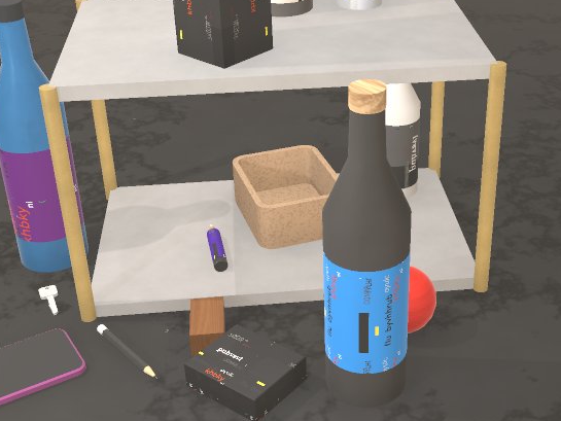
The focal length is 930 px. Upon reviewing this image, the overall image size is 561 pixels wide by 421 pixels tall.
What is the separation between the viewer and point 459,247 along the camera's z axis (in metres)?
1.048

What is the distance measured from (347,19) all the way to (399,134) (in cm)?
17.1

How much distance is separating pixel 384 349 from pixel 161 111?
0.723 metres

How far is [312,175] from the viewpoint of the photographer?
1.172 meters

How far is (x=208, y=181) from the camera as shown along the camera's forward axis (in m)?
1.205

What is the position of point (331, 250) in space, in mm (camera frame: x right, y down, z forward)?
(43, 34, 786)

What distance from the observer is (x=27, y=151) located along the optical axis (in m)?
0.992

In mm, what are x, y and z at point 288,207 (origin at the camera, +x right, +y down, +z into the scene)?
(9, -3, 1040)

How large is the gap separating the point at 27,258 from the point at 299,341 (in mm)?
337

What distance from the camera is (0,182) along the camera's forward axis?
1.257 meters

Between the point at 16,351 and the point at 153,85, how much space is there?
0.298 metres

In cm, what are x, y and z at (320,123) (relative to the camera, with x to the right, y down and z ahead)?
(5.9, -12.9, 137.8)

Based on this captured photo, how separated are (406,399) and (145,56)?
1.355 feet

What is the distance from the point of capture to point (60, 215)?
3.412ft

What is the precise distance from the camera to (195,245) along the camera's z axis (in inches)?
42.36

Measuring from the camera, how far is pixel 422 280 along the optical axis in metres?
0.918

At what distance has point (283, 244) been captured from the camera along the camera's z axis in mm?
1063
